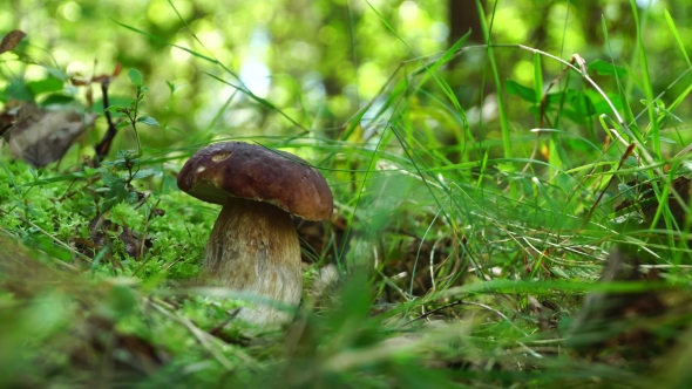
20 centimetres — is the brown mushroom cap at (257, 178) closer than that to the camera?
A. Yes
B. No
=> B.
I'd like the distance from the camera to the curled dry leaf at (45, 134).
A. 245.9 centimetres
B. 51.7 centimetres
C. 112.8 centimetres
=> B.
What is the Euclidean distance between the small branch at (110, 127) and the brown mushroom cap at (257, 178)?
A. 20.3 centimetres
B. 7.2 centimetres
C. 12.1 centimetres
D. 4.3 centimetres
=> A.
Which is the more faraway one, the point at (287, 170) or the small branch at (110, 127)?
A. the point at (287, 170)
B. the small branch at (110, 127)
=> B.
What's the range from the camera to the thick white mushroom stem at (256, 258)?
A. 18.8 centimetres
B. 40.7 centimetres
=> B.
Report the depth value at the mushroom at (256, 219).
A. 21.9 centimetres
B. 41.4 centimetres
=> B.
